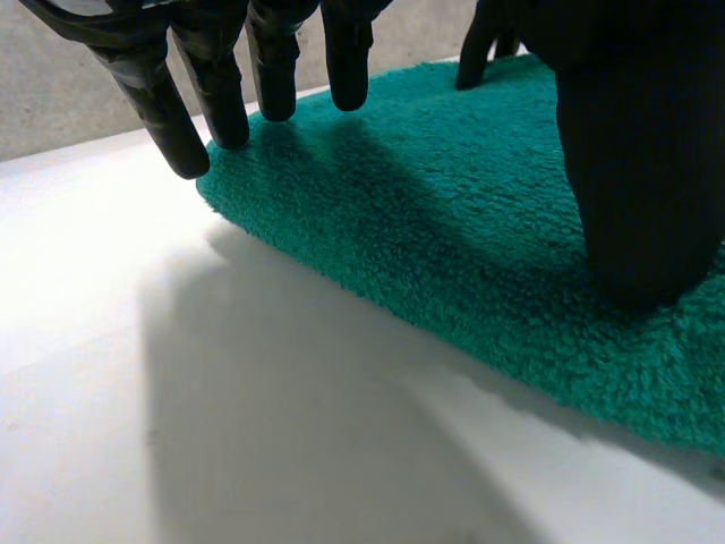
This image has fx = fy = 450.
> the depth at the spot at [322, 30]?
66.0 centimetres.
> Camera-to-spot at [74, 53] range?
53.8 centimetres.
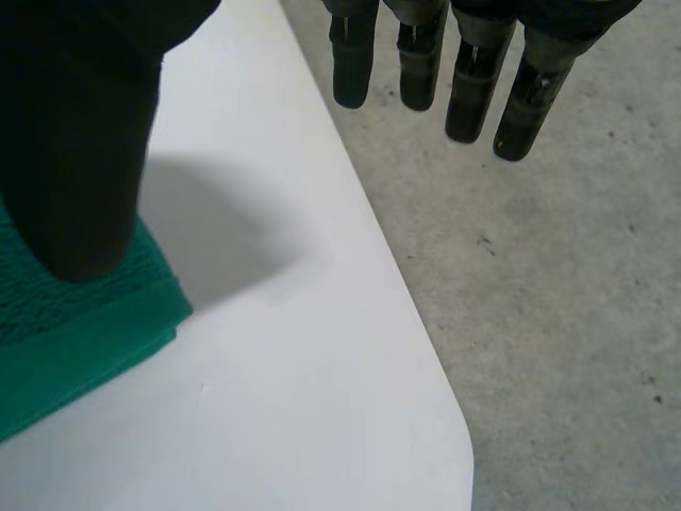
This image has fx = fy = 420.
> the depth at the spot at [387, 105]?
49.1 centimetres.
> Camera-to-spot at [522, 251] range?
47.3 centimetres.
